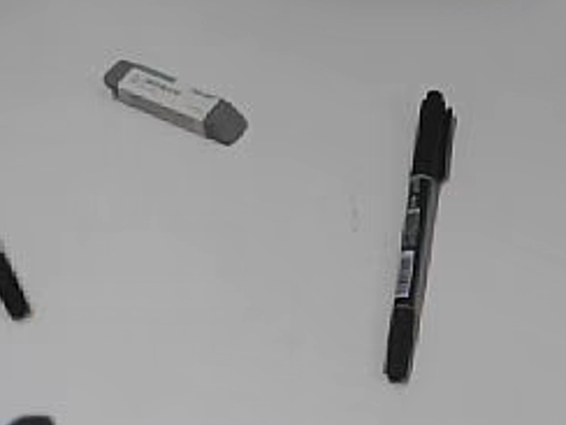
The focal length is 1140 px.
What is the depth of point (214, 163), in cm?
46.6
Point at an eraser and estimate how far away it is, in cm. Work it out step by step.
Location: (144, 87)
Endpoints: (109, 72), (245, 131)
Size in the image = √((245 − 109)² + (131 − 72)²) = 148 px
Actual size ≈ 6.5 cm
Distance from the camera = focal length × actual size / size in the image = 1140 × 6.5 / 148 = 50.1 cm
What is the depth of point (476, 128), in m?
0.47
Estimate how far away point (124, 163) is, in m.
0.47
